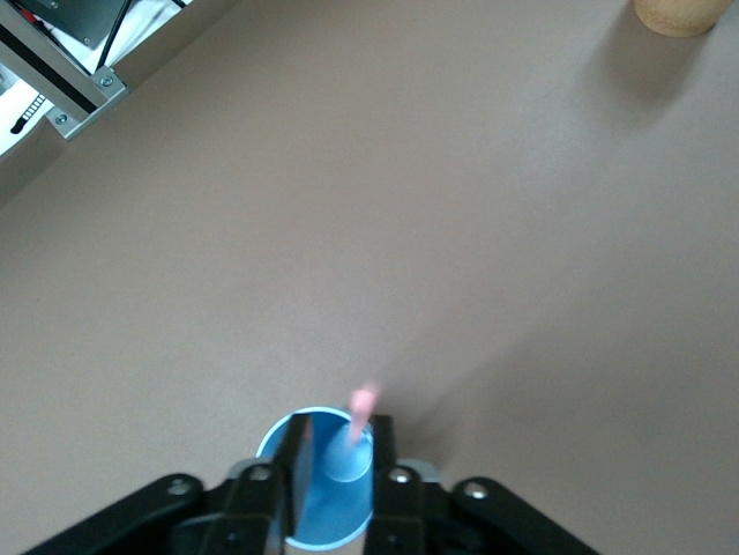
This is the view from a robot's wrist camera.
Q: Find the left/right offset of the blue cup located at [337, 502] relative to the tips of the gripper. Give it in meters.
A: 0.012 meters left
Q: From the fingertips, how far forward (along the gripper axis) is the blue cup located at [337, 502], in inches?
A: ~5.2 inches
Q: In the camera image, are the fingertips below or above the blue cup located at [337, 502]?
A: above
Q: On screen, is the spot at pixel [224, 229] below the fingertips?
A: no
